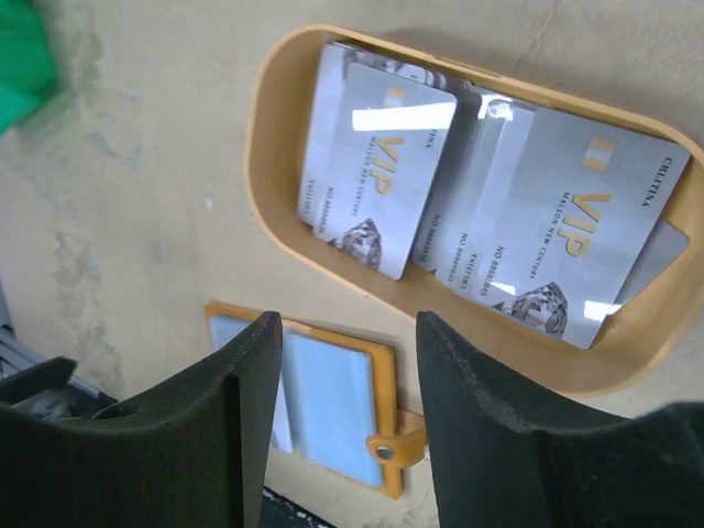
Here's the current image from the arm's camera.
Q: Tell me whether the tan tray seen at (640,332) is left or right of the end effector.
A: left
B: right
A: B: right
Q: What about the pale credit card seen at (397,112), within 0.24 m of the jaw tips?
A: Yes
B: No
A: A: Yes
